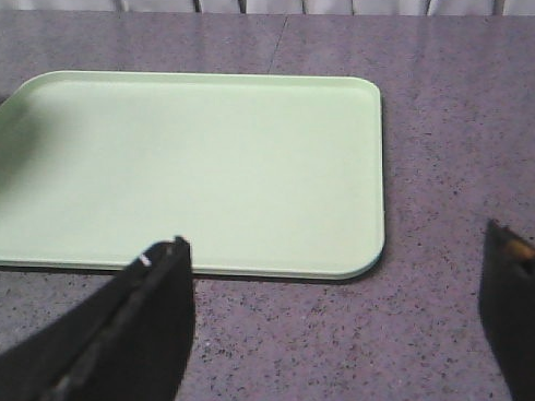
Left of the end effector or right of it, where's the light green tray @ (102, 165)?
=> left
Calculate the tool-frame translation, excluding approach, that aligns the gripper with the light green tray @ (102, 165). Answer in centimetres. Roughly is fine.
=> left 20 cm / down 12 cm
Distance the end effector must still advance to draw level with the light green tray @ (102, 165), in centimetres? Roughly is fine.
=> 33 cm
